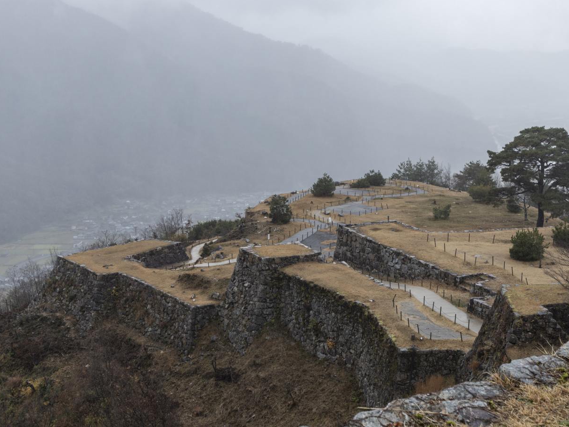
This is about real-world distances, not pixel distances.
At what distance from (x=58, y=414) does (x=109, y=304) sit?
7752 mm

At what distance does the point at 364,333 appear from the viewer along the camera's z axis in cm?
1607

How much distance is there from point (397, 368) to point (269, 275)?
851cm

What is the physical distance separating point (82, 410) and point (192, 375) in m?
5.05

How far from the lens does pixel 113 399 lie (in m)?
20.0

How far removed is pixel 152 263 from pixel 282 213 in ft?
36.9

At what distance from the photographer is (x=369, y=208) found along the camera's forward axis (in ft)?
137

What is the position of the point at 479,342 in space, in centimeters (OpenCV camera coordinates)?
(537, 355, 1239)

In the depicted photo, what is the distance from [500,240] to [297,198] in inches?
1054

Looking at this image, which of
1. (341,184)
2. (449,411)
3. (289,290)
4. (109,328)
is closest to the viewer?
(449,411)

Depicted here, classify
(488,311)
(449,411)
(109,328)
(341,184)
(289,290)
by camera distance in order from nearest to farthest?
(449,411)
(488,311)
(289,290)
(109,328)
(341,184)

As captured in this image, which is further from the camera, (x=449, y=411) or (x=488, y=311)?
(x=488, y=311)

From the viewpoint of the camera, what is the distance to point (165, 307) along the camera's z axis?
80.4ft

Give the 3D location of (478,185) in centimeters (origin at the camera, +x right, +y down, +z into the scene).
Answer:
(2008, -280, 4684)

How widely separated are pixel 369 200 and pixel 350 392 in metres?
32.0

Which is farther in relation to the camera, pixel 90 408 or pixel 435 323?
pixel 90 408

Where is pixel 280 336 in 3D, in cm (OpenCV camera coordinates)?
(-16, 532, 2006)

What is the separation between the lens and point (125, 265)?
30.6 m

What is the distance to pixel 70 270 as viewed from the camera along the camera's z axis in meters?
31.8

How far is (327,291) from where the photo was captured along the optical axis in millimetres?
18202

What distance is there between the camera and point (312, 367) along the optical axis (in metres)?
17.6

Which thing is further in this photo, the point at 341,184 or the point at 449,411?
the point at 341,184

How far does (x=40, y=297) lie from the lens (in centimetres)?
3403
